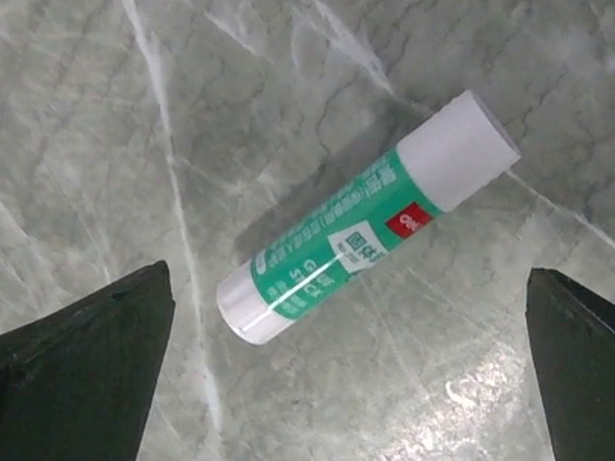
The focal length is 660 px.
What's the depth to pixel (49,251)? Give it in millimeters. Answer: 198 mm
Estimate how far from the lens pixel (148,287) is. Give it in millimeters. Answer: 136 mm
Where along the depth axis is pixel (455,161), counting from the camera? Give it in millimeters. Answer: 141 mm
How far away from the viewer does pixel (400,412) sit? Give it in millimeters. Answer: 185 mm
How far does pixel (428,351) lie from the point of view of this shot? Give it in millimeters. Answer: 177 mm
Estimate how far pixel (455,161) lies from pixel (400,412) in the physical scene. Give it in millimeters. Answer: 79 mm
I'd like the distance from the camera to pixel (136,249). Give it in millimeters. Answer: 191 mm
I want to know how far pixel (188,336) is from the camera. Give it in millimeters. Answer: 195 mm
